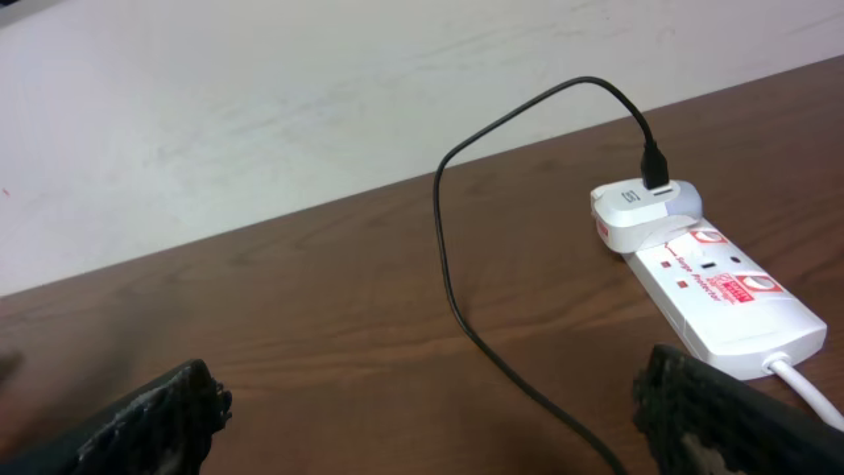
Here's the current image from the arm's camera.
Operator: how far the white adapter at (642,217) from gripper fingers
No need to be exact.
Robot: approx. 10 inches
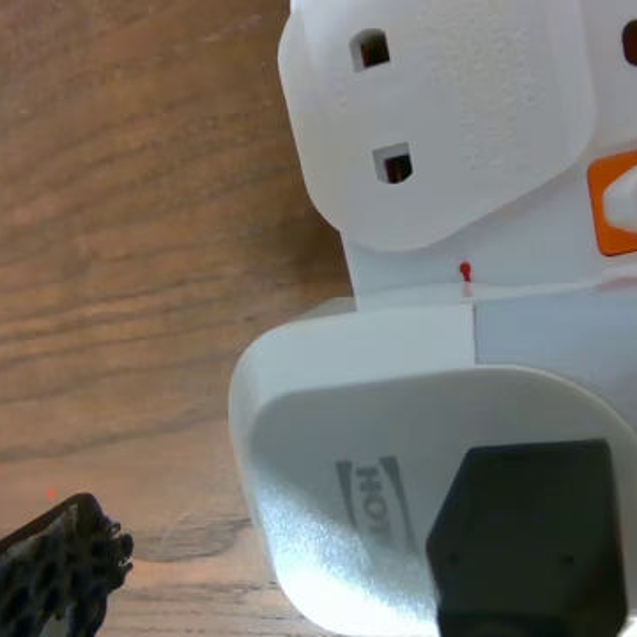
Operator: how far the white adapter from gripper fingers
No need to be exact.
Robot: approx. 3 inches
